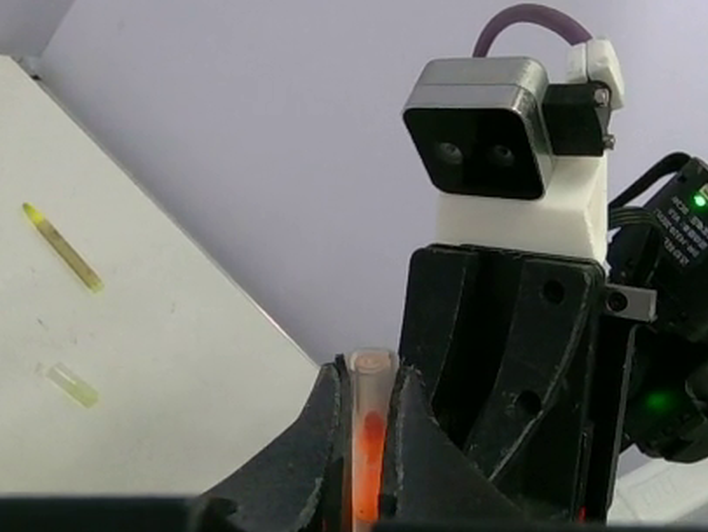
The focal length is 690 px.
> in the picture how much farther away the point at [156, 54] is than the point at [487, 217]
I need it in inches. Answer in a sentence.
Along the optical axis, the point at [156, 54] is offset behind the point at [487, 217] by 24.6 inches.
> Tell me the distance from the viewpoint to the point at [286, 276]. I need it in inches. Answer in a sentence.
The point at [286, 276] appears at a camera distance of 33.8 inches.
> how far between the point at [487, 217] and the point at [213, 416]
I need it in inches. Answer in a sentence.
Between the point at [487, 217] and the point at [213, 416], the distance is 18.0 inches.
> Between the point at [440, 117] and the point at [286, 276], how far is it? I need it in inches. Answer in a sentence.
The segment joining the point at [286, 276] and the point at [440, 117] has a length of 26.2 inches.
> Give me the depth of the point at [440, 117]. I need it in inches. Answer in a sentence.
The camera sees the point at [440, 117] at a depth of 8.1 inches.
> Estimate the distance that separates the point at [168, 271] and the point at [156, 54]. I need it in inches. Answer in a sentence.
The real-world distance between the point at [168, 271] and the point at [156, 54] is approximately 11.2 inches.
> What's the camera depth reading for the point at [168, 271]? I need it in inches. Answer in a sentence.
The estimated depth of the point at [168, 271] from the camera is 29.0 inches.
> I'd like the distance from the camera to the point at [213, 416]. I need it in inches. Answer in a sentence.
The estimated depth of the point at [213, 416] from the camera is 24.5 inches.
